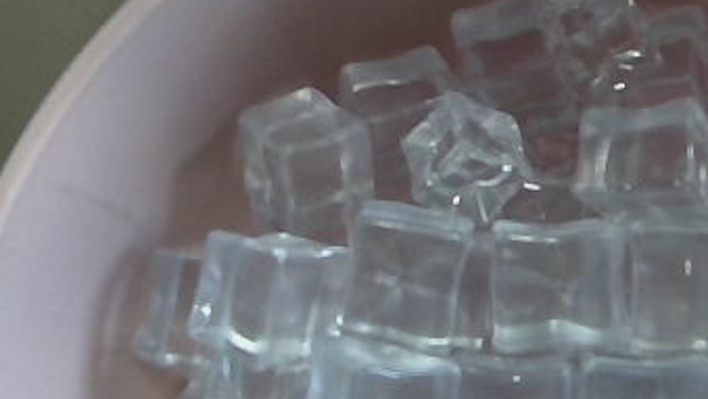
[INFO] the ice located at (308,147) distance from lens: 7.8 inches.
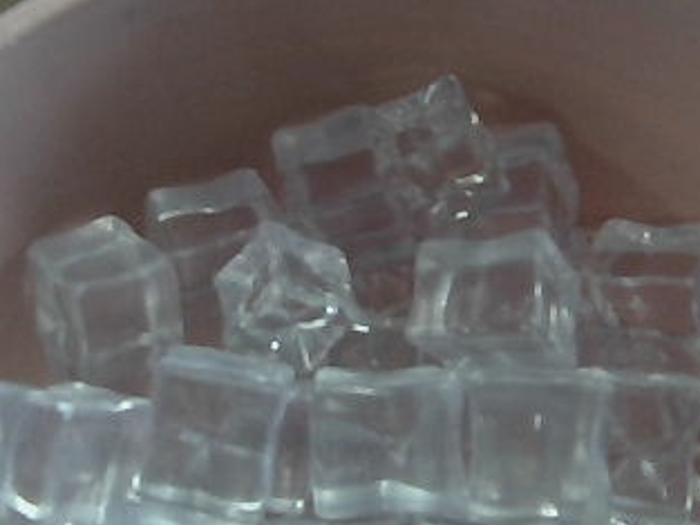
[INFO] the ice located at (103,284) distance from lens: 7.3 inches.
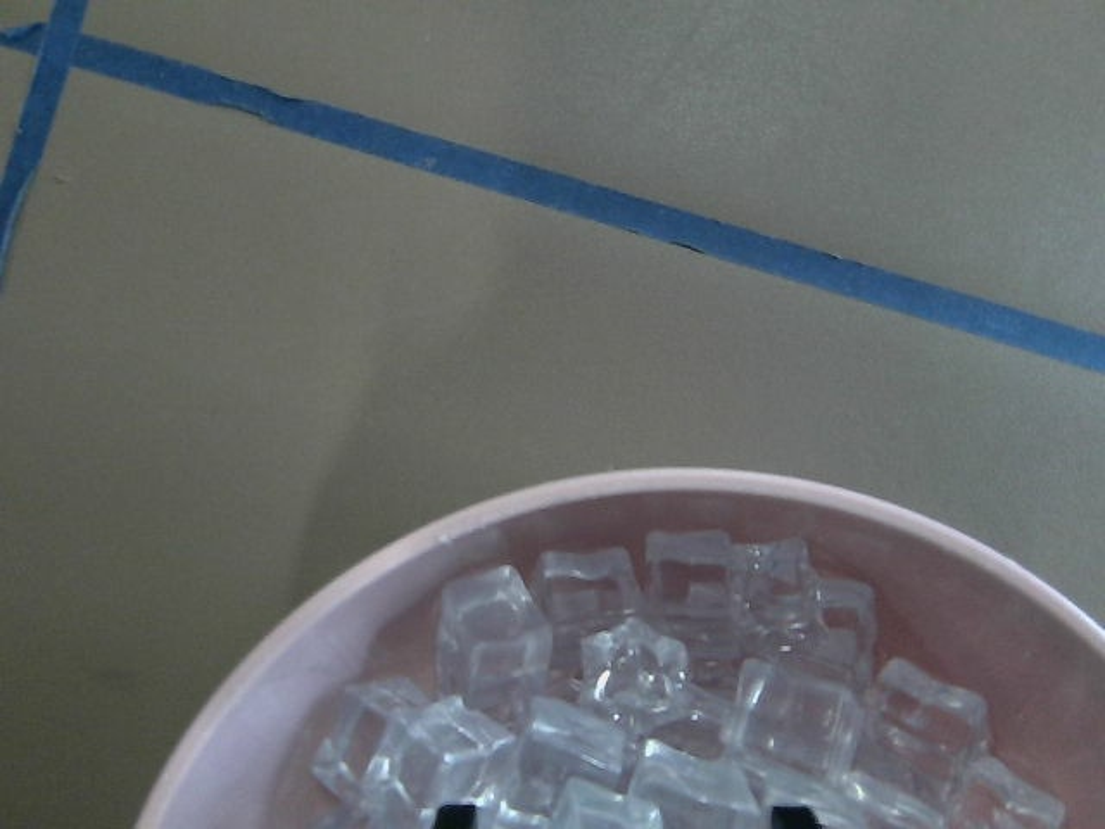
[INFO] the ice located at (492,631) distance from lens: 7.3 inches.
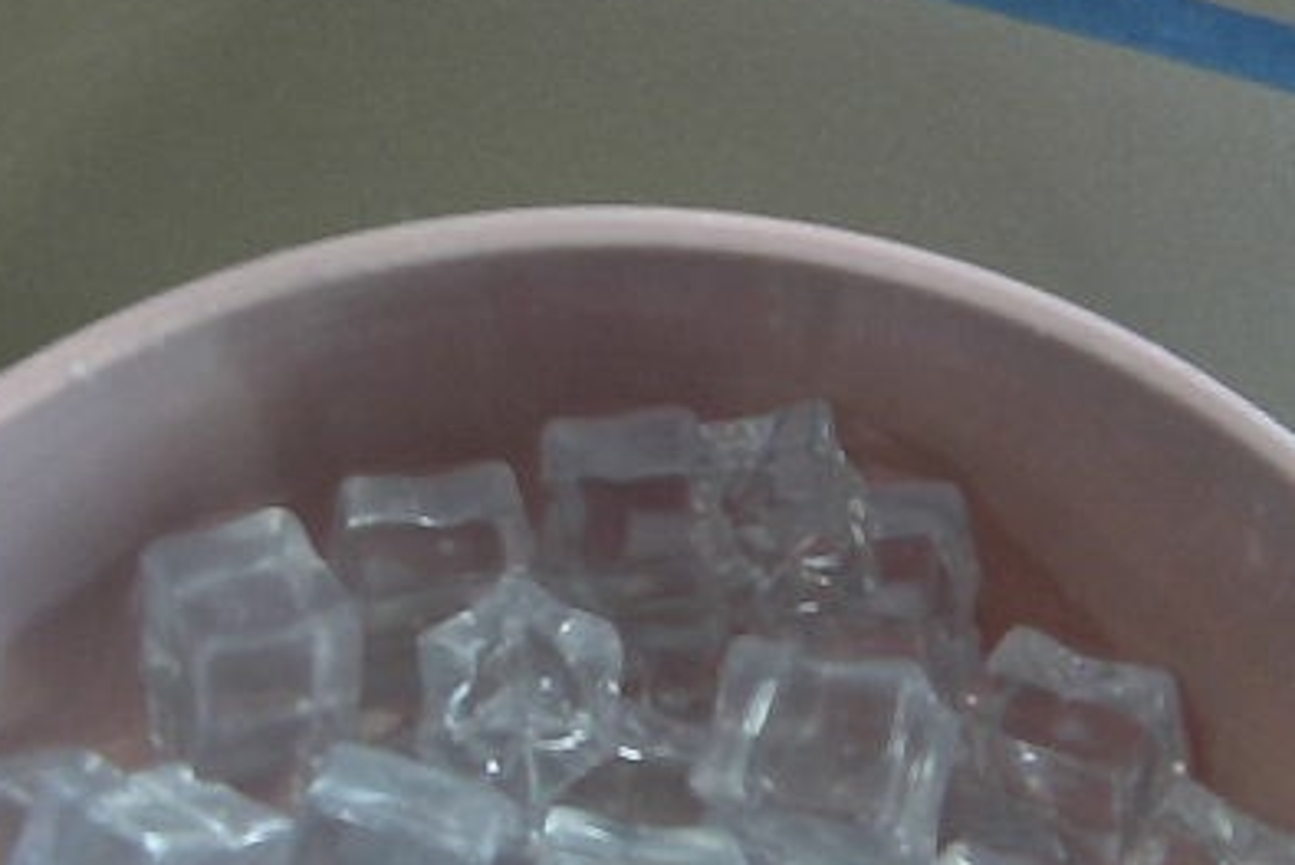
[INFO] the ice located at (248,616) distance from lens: 7.1 inches.
